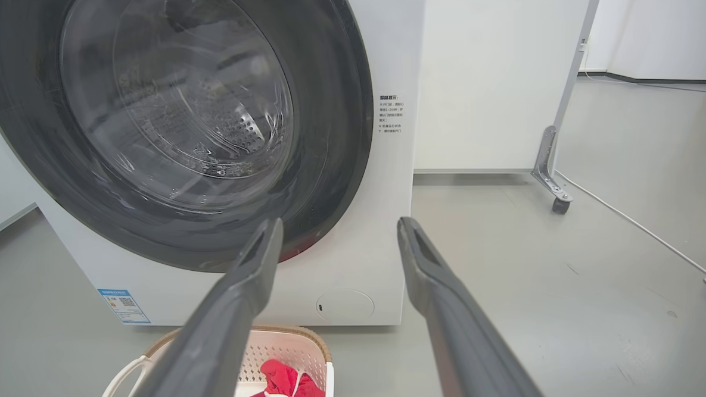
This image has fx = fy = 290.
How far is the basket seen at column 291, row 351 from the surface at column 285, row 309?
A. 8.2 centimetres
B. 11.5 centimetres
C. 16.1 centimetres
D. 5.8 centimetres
B.
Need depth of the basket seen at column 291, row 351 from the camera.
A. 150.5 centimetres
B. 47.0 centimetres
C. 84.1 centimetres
B.
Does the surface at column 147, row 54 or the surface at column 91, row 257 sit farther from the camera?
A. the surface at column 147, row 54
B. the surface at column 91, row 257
B.
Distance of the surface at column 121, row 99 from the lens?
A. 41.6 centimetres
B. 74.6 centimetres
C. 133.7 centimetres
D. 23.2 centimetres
A.
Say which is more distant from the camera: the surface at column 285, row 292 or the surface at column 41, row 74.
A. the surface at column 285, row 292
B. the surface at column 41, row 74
A.
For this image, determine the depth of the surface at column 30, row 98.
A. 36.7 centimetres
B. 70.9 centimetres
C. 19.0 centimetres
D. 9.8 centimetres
A.
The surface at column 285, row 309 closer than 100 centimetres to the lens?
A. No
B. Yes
B.
